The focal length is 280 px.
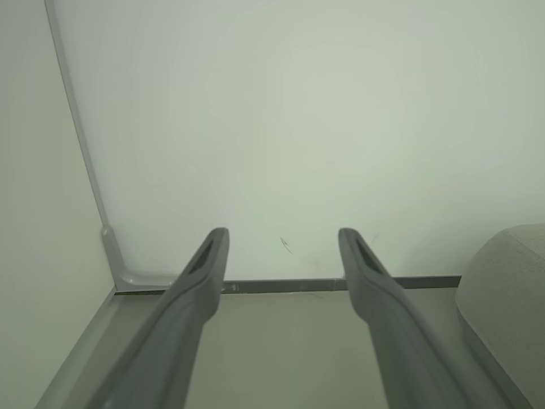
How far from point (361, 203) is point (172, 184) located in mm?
512

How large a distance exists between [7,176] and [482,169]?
1.062m

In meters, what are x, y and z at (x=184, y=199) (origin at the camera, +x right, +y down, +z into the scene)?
(-0.234, -0.014, 0.758)

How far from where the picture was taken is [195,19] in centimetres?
58.1

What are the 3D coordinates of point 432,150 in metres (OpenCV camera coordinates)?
(0.416, -0.140, 0.693)

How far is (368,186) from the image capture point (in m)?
0.739

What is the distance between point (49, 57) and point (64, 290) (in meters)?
0.500

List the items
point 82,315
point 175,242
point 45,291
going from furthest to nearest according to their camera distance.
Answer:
point 175,242 > point 82,315 > point 45,291

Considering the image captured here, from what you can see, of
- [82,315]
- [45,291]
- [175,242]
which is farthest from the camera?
[175,242]

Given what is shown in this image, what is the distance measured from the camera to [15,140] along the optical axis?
0.506 m

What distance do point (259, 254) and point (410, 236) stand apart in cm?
45.5

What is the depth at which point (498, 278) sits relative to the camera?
0.536m

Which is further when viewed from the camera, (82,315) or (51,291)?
(82,315)

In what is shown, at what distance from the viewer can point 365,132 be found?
2.220ft

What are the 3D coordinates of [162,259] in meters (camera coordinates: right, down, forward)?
(-0.324, 0.164, 0.841)

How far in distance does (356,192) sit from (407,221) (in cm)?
18.7

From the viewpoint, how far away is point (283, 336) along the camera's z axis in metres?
0.732

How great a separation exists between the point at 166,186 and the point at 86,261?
0.260 metres

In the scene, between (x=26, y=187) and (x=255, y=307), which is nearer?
(x=26, y=187)

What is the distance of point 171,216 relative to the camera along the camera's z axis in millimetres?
780

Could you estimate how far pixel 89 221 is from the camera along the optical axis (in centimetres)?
71.0

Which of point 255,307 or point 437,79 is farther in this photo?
point 255,307

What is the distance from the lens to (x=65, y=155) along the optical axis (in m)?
0.631
